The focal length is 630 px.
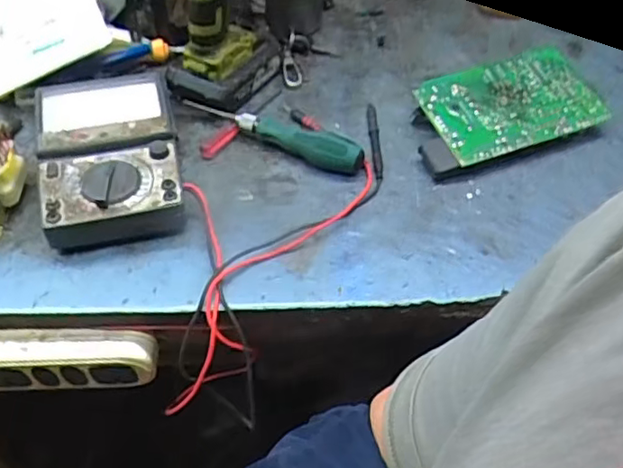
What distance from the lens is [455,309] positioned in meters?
0.477

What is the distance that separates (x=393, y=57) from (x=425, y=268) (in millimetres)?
307

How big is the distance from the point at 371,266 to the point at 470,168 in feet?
0.464

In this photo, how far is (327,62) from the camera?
2.305ft

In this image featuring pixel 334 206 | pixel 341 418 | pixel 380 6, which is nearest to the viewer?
pixel 341 418

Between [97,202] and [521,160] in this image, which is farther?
[521,160]

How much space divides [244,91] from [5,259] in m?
0.275

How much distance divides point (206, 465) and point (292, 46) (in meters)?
0.756

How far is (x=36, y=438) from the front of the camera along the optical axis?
3.008ft

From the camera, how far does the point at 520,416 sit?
0.846 ft

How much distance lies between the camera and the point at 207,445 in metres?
1.079

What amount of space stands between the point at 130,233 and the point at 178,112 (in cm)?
17.0

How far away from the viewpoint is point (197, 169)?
1.809 feet

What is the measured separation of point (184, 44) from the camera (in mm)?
637

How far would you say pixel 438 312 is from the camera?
47.7 cm

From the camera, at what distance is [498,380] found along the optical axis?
0.277 meters

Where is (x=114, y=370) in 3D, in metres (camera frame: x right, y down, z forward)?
(-0.153, 0.106, 0.483)

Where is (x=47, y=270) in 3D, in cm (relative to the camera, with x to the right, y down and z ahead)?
(-20.3, 2.8, 47.7)

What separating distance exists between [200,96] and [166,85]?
3.6 centimetres

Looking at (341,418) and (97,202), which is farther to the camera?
(97,202)

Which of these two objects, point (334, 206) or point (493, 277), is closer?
point (493, 277)

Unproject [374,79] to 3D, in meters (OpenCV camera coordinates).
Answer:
(0.067, -0.163, 0.671)

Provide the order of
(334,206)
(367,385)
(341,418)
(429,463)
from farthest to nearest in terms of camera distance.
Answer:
(367,385) → (334,206) → (341,418) → (429,463)
